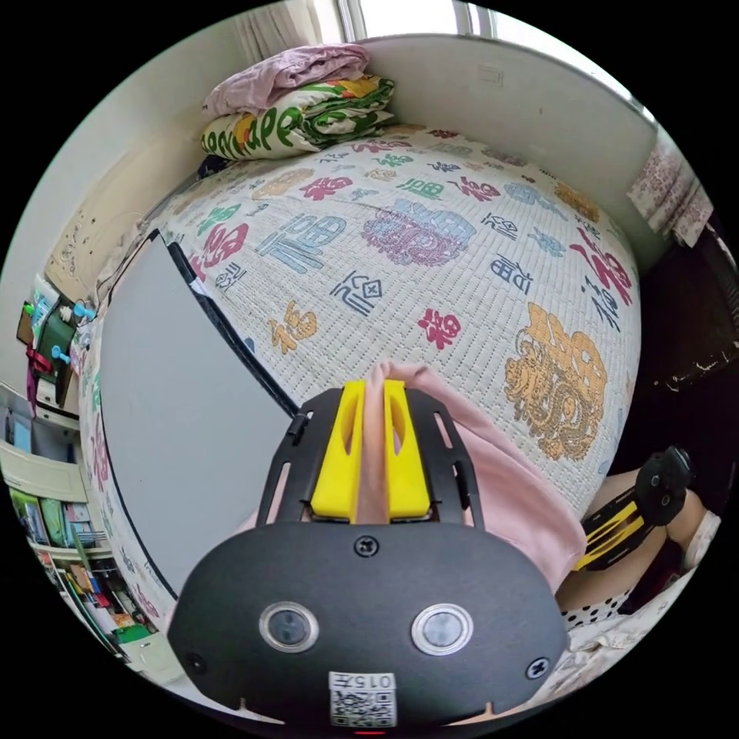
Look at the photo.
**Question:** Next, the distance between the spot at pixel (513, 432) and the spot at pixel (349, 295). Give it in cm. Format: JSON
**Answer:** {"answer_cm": 33.8}

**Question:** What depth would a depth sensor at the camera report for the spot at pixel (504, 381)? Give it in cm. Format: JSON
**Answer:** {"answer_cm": 29.2}

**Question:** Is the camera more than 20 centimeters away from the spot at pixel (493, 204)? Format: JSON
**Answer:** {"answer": true}

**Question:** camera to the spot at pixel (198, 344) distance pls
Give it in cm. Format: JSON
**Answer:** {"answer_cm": 34.9}

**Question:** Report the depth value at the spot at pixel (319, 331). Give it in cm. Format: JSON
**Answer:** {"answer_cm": 34.1}

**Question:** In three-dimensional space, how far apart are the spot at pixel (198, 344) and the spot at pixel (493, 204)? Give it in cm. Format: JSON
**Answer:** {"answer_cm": 80.6}

